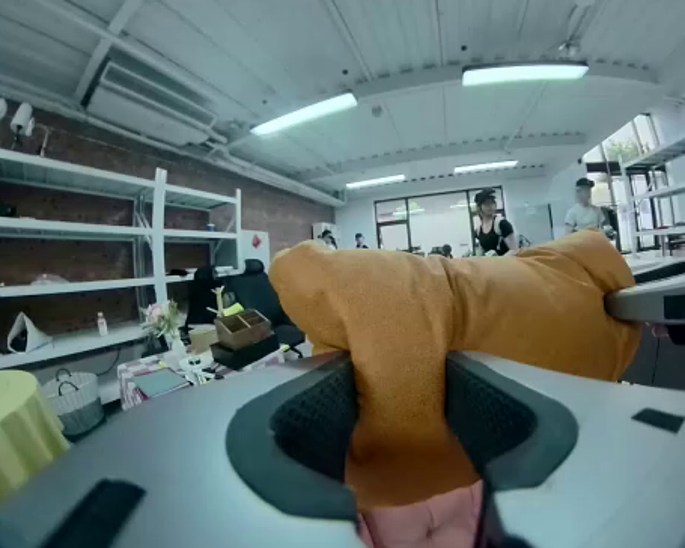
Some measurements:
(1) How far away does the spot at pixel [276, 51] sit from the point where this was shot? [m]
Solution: 1.407 m
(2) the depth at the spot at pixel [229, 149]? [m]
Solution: 3.068 m
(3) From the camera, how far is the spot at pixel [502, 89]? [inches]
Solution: 63.8 in
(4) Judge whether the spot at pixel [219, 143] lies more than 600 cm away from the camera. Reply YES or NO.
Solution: NO
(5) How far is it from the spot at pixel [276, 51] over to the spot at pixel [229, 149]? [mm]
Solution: 1990 mm
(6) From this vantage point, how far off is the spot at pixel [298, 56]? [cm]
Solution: 147.6 cm
